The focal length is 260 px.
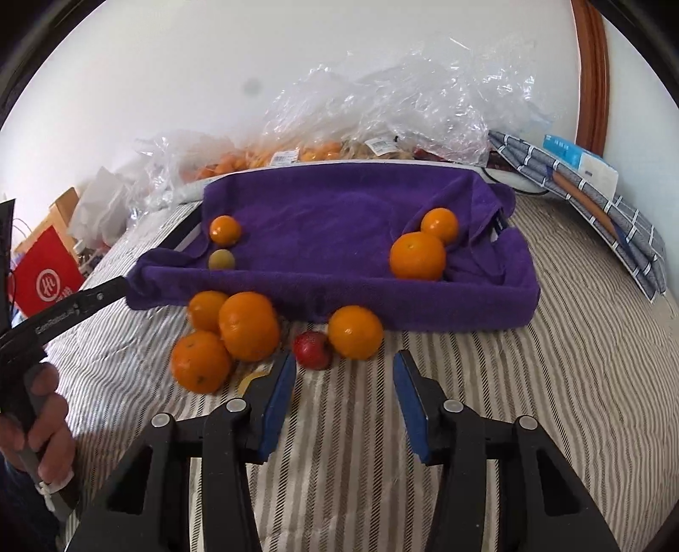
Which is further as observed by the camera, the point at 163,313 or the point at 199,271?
the point at 163,313

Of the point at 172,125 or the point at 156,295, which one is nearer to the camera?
the point at 156,295

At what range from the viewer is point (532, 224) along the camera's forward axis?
0.243 metres

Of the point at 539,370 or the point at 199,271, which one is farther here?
the point at 199,271

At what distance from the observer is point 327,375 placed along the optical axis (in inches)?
5.90

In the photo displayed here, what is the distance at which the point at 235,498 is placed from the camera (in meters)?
0.040

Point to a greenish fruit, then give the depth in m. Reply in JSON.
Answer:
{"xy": [221, 259], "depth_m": 0.207}

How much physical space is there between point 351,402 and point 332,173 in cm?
26.6

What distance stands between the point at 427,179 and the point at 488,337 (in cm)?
20.2

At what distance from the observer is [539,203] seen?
279 millimetres

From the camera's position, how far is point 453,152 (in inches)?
11.46

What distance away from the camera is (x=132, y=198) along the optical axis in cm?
29.8

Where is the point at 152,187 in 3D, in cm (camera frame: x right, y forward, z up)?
(-31.3, 31.6, 16.5)

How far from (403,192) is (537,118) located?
202mm

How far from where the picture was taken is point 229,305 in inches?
5.76

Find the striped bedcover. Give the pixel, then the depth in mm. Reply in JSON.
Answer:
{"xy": [530, 403], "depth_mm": 116}

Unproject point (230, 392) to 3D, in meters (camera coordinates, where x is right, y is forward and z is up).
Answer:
(-0.071, 0.144, -0.065)

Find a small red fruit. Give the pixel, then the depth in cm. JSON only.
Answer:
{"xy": [312, 350], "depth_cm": 14.5}

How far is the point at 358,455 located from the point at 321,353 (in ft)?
0.199

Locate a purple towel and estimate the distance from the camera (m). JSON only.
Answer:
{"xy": [339, 212], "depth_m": 0.268}

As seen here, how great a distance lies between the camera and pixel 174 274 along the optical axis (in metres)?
0.182
